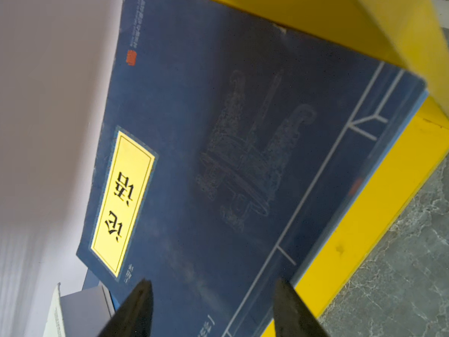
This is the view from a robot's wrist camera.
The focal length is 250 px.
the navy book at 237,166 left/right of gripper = right
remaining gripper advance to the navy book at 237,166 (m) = 0.031
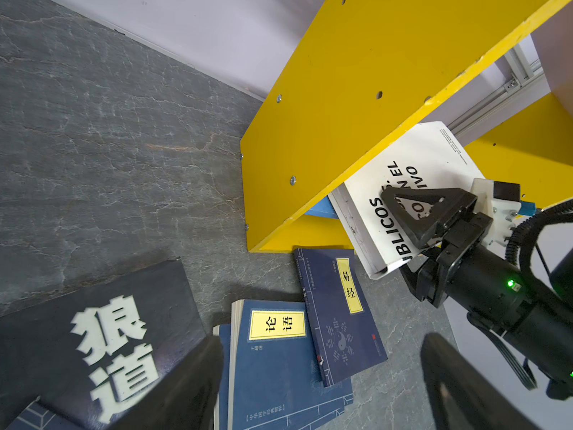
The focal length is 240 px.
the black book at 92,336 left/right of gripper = left
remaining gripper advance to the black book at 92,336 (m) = 0.091
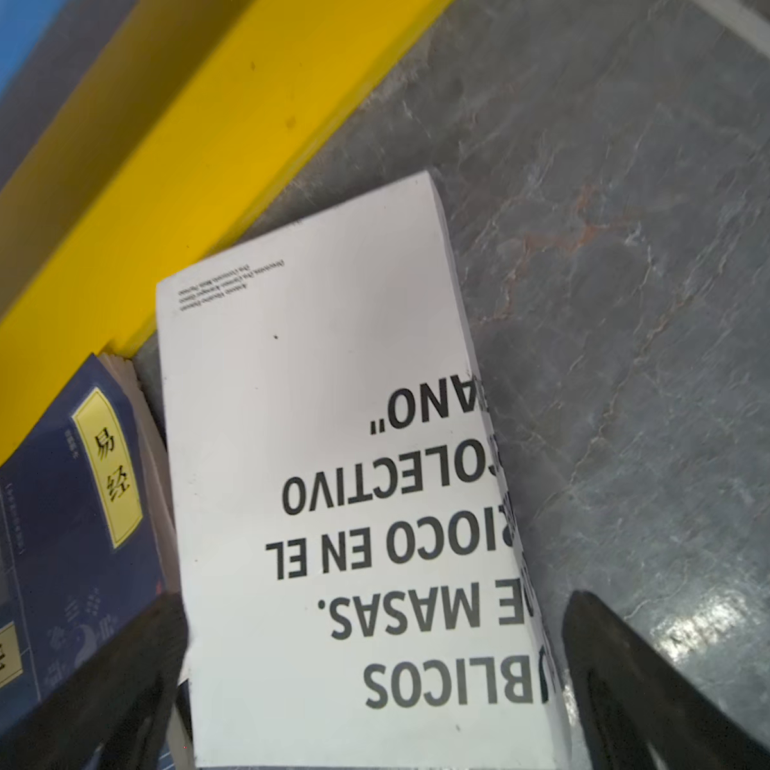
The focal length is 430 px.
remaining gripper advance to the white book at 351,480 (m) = 0.086
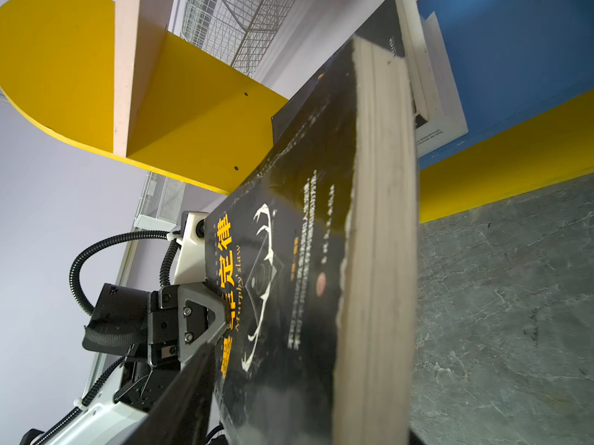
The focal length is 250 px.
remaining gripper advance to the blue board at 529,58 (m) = 0.154
